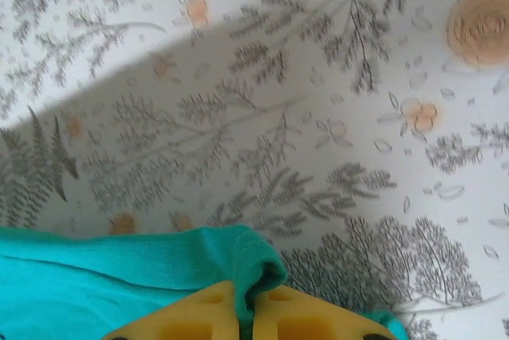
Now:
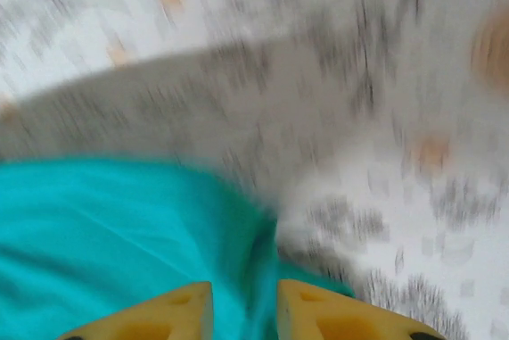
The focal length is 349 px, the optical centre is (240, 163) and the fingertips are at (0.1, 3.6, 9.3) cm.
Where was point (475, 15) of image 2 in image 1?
[447, 3]
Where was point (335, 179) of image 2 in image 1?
[348, 145]
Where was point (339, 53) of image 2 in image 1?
[340, 43]
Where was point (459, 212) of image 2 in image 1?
[450, 160]
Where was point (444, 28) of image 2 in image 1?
[423, 14]
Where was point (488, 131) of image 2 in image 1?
[466, 95]
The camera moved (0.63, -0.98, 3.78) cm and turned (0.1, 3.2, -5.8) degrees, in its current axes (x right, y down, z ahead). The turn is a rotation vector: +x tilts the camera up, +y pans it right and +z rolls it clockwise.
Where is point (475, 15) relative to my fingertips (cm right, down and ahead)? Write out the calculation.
Same point in image 1: (447, 3)
Lens distortion: small
Corrected for the turn = (447, 3) rotated by (-0.1, -3.2, 5.8) degrees = (436, 29)
Disparity in x = 436 - 475 = -39 px
Pixels from centre = 436 - 240 = 196 px
Depth = (focal length * move right - pixels from centre * move ahead) / disparity = (349 * 0.63 - 196 * 3.78) / (-39) = (219.87 - 740.88) / (-39) = -521.01 / (-39) = 13.4 cm
Right of the camera ≈ 9.2 cm
Down from the camera ≈ -5.8 cm
Offset = (right, down, depth) - fingertips = (9.2, -5.8, 13.4) - (0.1, 3.6, 9.3) = (9.1, -9.4, 4.1) cm
Between the fingers? no
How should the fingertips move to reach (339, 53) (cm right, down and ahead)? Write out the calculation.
Same point in image 1: (340, 43)
Lens distortion: small
Corrected for the turn = (340, 43) rotated by (-0.1, -3.2, 5.8) degrees = (331, 55)
Disparity in x = 331 - 339 = -8 px, too small to triangulate
Estimated depth ≈ 14.9 cm
Right of the camera = (x - centre x) * depth / focal length = (339 - 240) * 14.9 / 349 = 4.2 cm
Down from the camera = (y - centre y) * depth / focal length = (53 - 163) * 14.9 / 349 = -4.7 cm
Offset = (right, down, depth) - fingertips = (4.2, -4.7, 14.9) - (0.1, 3.6, 9.3) = (4.1, -8.3, 5.6) cm
Between the fingers? no
